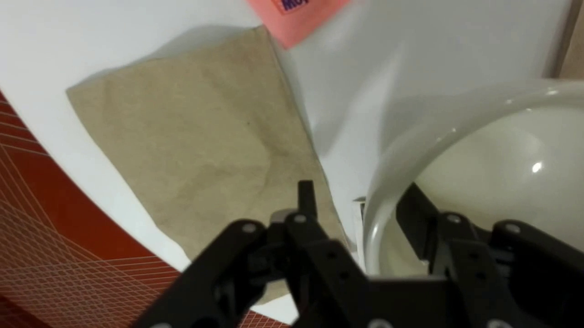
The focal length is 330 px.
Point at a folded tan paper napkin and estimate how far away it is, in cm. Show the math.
Pixel: (196, 136)
Edge pixels: (134, 192), (305, 126)
Size in pixels = sqrt((305 - 134)^2 + (192 - 126)^2) = 183 px
Actual size: about 10.2 cm
Depth = focal length * actual size / size in pixels = 330 * 10.2 / 183 = 18.4 cm
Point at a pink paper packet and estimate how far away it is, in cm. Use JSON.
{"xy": [299, 18], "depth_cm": 14.6}
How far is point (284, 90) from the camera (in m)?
0.162
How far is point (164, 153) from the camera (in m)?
0.177
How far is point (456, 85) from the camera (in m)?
0.169
